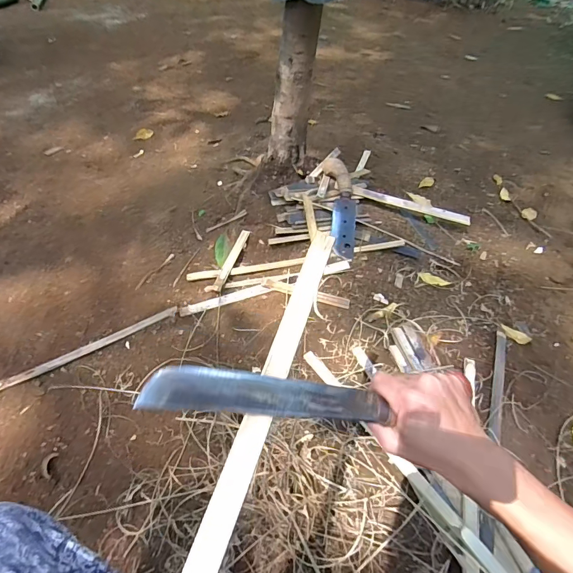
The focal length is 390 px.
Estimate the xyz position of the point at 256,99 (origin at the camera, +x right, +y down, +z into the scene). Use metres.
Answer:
(-0.167, -1.025, 2.135)

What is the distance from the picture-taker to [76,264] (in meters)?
1.191

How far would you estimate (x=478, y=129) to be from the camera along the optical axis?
6.949ft

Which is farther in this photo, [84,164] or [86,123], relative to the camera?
[86,123]

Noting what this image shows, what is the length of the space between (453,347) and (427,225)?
1.683ft

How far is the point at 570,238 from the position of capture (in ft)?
4.750

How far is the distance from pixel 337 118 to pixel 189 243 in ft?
3.967

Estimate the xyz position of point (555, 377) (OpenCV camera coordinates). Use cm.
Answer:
(69.4, 23.4, 100.4)

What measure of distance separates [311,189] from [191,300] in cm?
51.6

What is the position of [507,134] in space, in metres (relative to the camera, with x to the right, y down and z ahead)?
(1.215, -0.835, 2.134)

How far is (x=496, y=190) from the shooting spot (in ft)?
5.442

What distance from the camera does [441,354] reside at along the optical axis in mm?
1028

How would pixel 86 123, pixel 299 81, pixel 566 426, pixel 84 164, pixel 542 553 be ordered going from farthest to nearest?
pixel 86 123
pixel 84 164
pixel 299 81
pixel 566 426
pixel 542 553

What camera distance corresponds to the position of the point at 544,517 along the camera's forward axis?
319 mm

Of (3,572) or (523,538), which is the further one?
(3,572)

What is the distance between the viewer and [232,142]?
67.22 inches

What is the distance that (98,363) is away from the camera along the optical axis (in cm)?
95.8

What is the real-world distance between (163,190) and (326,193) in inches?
24.06

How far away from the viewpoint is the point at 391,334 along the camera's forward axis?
1041 millimetres

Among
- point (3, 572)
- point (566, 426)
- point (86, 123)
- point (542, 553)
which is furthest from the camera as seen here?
point (86, 123)

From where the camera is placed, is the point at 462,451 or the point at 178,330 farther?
the point at 178,330

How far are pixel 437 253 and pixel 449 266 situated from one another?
0.211 ft

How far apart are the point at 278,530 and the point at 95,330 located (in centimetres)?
67.3
